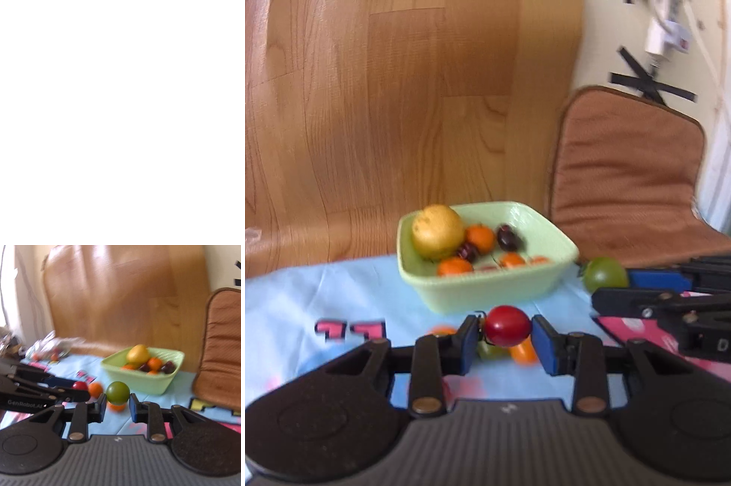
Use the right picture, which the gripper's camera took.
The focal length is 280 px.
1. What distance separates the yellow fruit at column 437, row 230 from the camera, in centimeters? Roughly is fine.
roughly 31 centimeters
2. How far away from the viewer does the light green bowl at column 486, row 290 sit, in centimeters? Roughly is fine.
roughly 24 centimeters
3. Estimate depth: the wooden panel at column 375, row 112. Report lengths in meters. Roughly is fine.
roughly 0.29 meters
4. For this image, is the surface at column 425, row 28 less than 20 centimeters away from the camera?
no
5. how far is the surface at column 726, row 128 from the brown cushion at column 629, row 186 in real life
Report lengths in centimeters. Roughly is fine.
roughly 32 centimeters
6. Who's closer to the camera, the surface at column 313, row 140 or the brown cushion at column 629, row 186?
the surface at column 313, row 140
